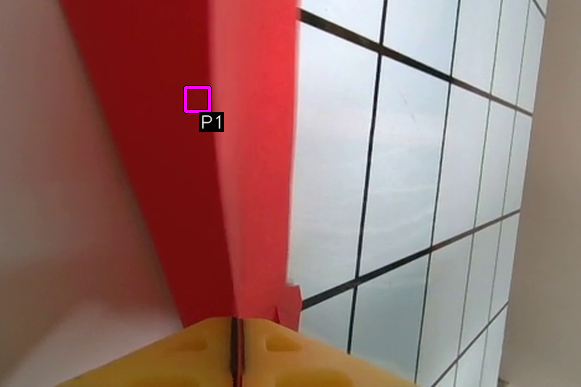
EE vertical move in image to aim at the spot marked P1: Up
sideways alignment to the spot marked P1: Left 10 mm
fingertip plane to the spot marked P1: 39 mm
